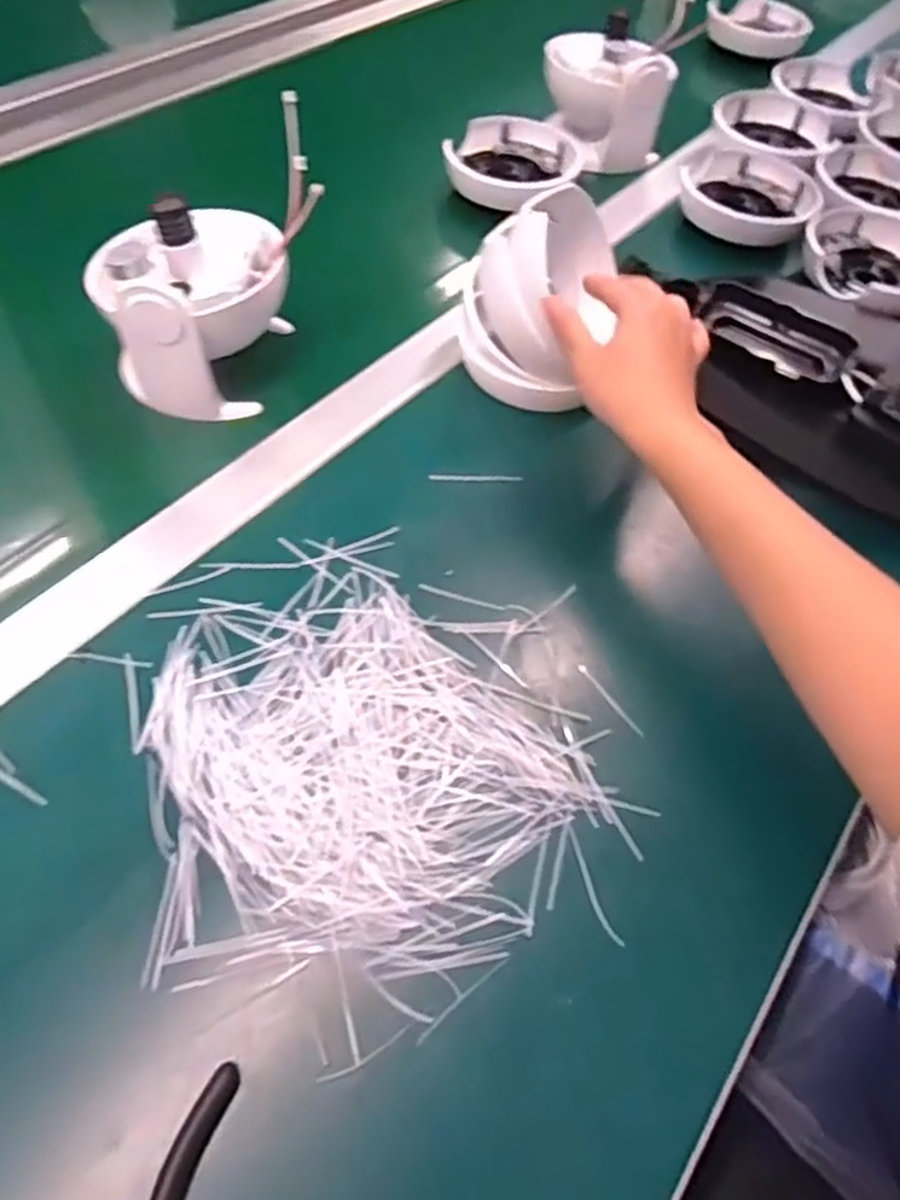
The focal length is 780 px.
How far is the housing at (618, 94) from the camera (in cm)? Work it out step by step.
Edge pixels: (611, 16), (610, 175)
True span ≈ 14.9 cm
Span in pixels = sqrt((611 - 610)^2 + (175 - 16)^2) = 159 px
Distance = focal length * true span / span in pixels = 780 * 14.9 / 159 = 73.1 cm
